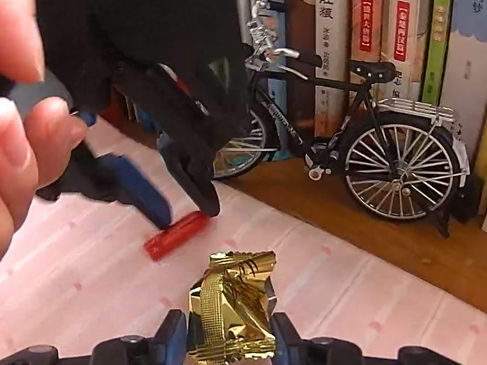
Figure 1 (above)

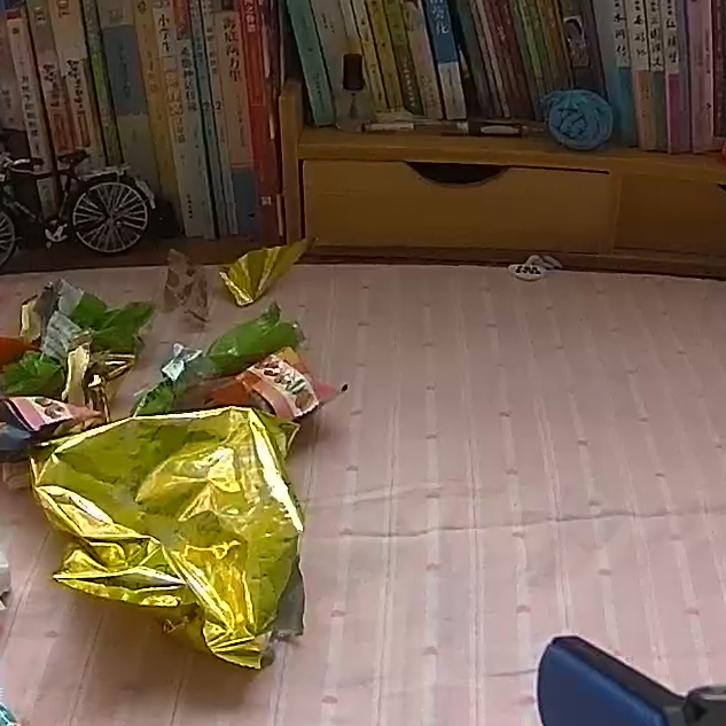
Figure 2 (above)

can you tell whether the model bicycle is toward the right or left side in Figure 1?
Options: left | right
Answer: right
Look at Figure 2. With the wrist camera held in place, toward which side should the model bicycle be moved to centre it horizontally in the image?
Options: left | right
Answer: right
